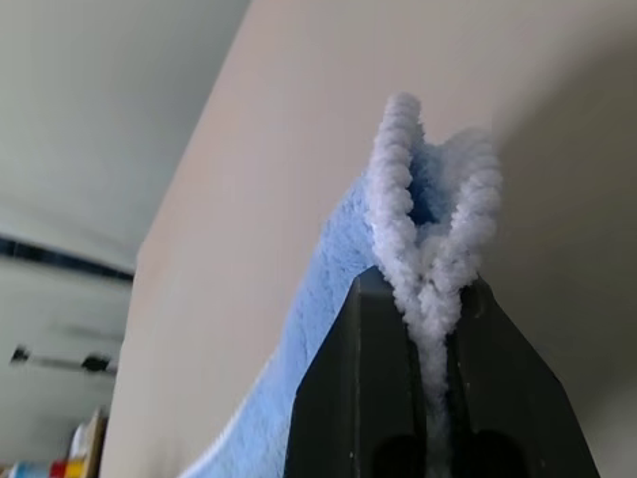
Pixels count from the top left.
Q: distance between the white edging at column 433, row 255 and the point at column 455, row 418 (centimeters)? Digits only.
2.2

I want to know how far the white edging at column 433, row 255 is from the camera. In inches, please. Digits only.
2.8

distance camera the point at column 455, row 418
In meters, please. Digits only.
0.061

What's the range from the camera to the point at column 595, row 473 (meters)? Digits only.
0.055

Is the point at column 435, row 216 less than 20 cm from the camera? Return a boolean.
true

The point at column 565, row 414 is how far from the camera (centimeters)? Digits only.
5.9

